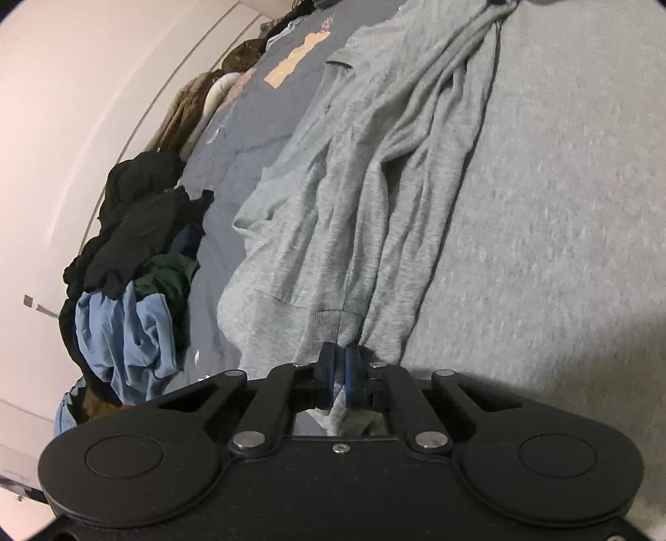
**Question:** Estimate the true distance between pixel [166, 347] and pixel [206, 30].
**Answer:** approx 1.652 metres

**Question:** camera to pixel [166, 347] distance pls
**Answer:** About 0.327 metres.

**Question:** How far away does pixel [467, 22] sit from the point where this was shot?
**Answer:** Its depth is about 0.171 metres.

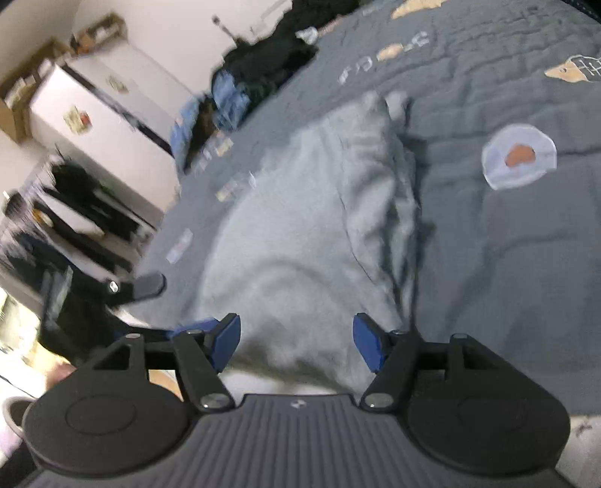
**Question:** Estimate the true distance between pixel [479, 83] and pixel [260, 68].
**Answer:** approx 0.721 metres

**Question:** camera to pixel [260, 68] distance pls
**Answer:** About 0.722 metres.

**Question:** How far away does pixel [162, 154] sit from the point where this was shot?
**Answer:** Its depth is about 1.714 metres.

